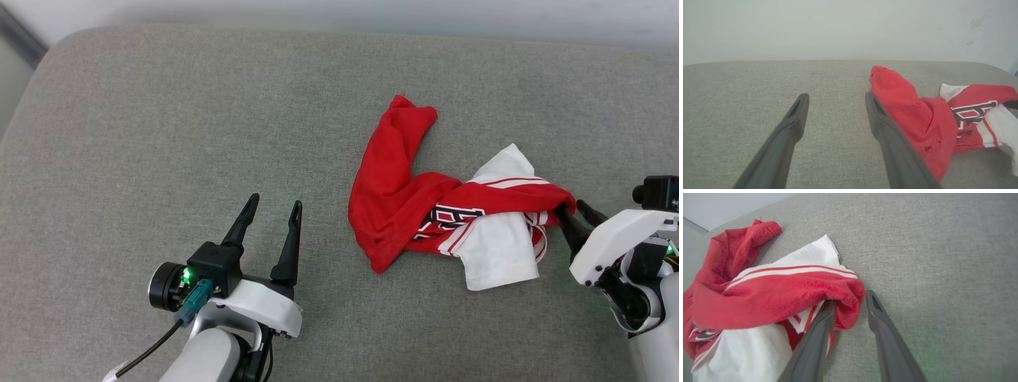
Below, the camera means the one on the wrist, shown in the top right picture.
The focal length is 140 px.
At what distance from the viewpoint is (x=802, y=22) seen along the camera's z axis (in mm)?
485

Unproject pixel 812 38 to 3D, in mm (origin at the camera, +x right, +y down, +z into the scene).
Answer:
(-147, -214, 525)

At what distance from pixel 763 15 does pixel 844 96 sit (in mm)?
432

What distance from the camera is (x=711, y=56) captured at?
498 mm

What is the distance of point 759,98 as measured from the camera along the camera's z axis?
0.246m

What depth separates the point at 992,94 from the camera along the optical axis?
188 millimetres

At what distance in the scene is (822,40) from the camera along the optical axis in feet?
1.770

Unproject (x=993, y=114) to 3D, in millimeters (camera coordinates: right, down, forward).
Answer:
(182, 25, 183)

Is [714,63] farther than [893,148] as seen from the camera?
Yes

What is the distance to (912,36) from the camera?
59.9cm

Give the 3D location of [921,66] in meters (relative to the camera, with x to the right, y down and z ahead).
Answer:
(0.210, -0.085, 0.429)

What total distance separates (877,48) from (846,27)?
16.5 cm

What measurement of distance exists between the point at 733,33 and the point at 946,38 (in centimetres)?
86.4

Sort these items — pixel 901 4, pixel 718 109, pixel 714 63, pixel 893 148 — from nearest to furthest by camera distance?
1. pixel 893 148
2. pixel 718 109
3. pixel 714 63
4. pixel 901 4

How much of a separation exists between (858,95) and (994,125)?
19.4 cm

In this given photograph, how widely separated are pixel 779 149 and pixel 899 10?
24.04 inches

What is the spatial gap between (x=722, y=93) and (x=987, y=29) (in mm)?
1008

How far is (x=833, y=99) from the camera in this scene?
26.3 centimetres

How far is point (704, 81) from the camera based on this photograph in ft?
0.897

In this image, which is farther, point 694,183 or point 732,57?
point 732,57

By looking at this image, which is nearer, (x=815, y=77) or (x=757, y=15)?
(x=815, y=77)

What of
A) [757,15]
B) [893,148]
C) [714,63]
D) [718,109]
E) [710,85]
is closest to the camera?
[893,148]

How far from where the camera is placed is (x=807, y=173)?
0.541ft
